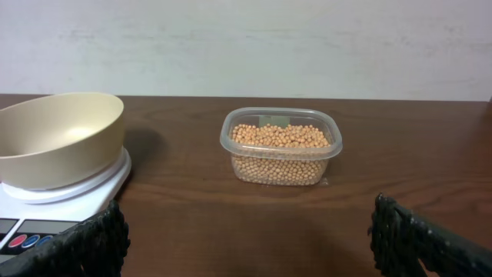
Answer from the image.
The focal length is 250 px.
Operator: For moving the blue button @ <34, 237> to the bowl @ <62, 129>, state the direction in the image: up or down.
Robot: up
Operator: Would the fingertips stop short of being level with the scale @ <40, 212> if the gripper moved 0.1 metres the way it points? Write 1 for yes and 0 for no.
Robot: 1
Operator: Tell me: which way should the gripper move sideways to avoid the scale @ <40, 212>, left or right?
Robot: right
Operator: Is the bowl @ <62, 129> at a larger or smaller distance from the camera than the blue button? Say farther or closer.
Robot: farther
Operator: If the robot picked up the bowl @ <62, 129>, which way would it have to carry it in the image to reach the scale @ <40, 212>, down or up?
Robot: down
Operator: Please indicate whether the bowl @ <62, 129> is to the right or left of the gripper jaws in the image.
Robot: left
Operator: Say the blue button slides left. Does it end up farther from the gripper? Write 1 for yes and 0 for no.
Robot: 1
